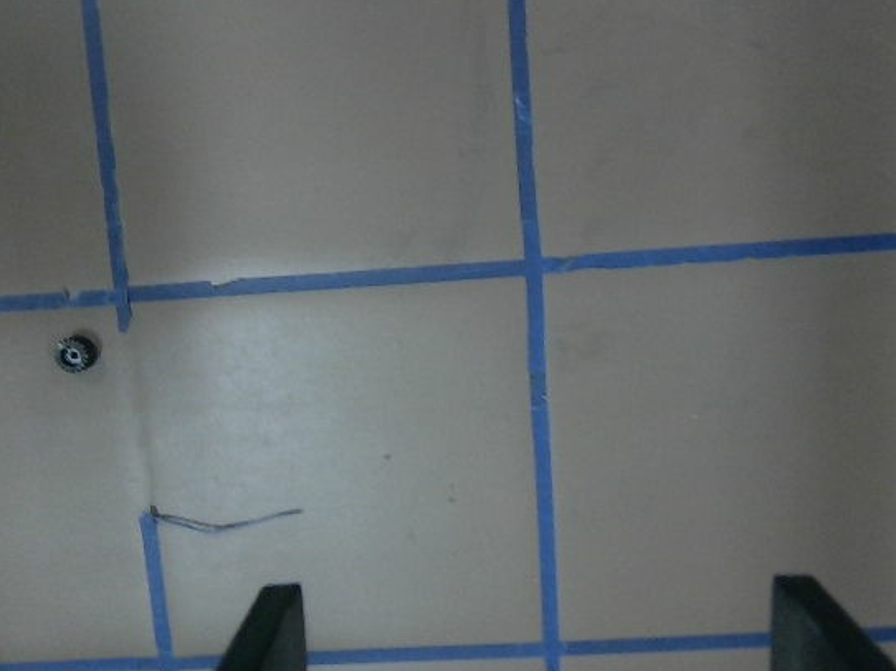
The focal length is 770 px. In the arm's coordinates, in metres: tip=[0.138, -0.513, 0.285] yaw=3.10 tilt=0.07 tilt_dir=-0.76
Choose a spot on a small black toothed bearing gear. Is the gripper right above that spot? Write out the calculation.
Small black toothed bearing gear: pixel (78, 352)
Spot straight below the gripper: (524, 384)
Offset right in the picture ≈ -0.268 m
Offset up in the picture ≈ 0.024 m
Picture right, in the arm's axes = (cos(yaw), sin(yaw)) = (cos(3.10), sin(3.10)) = (-0.999, 0.042)
Picture up, in the arm's axes = (-sin(yaw), cos(yaw)) = (-0.042, -0.999)
Move = offset right · picture right + offset up · picture up = -0.268 · (-0.999, 0.042) + 0.024 · (-0.042, -0.999) = (0.267, -0.035) m
Target = tip + move = (0.138, -0.513) + (0.267, -0.035) = (0.405, -0.548) m
Length of the move = √(0.267² + (-0.035)²) = 0.269 m
Lined up (within 0.02 m)? 0.269 ≥ 0.02, so no
